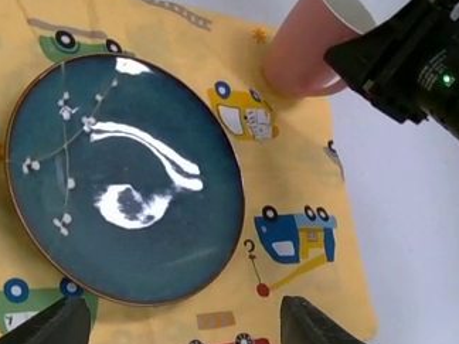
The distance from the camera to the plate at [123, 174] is 18.3 inches.
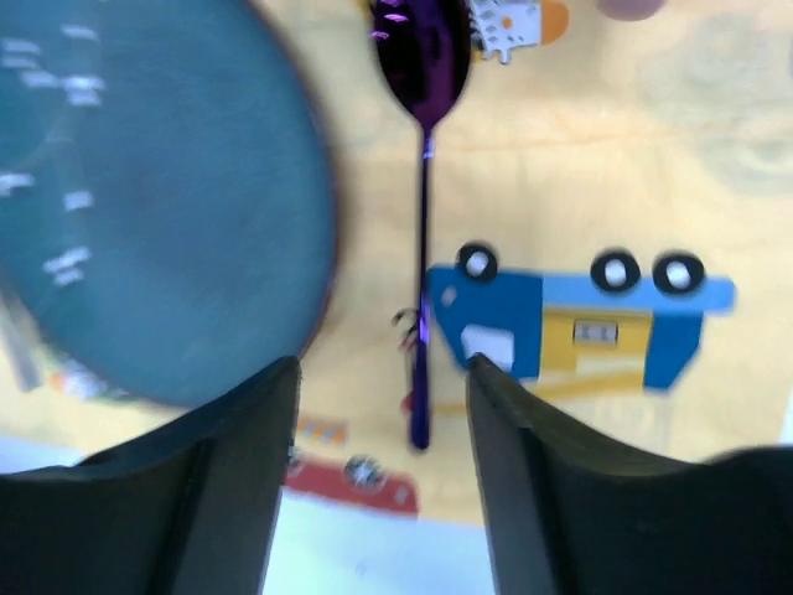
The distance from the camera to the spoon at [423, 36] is 7.1 inches.
